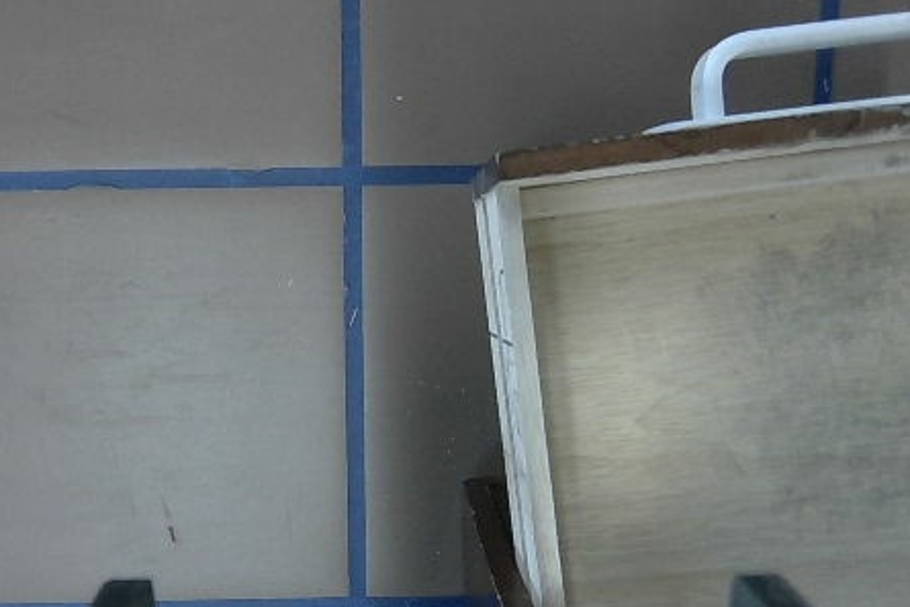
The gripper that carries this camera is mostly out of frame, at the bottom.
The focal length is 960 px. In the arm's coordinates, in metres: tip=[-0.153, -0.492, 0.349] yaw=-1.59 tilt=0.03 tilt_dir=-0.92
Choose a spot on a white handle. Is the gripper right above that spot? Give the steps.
White handle: pixel (810, 39)
Spot straight below the gripper: (394, 303)
Error right in the picture ~ 0.148 m
Error up in the picture ~ 0.113 m
Picture right, in the arm's axes = (cos(yaw), sin(yaw)) = (cos(-1.59), sin(-1.59)) = (-0.019, -1.000)
Picture up, in the arm's axes = (-sin(yaw), cos(yaw)) = (1.000, -0.019)
Move = error right * picture right + error up * picture up = 0.148 * (-0.019, -1.000) + 0.113 * (1.000, -0.019) = (0.110, -0.150) m
Target = tip + move = (-0.153, -0.492) + (0.110, -0.150) = (-0.043, -0.642) m
Length of the move = sqrt(0.110**2 + (-0.150)**2) = 0.186 m
Lined up (within 0.02 m)? 0.186 >= 0.02, so no
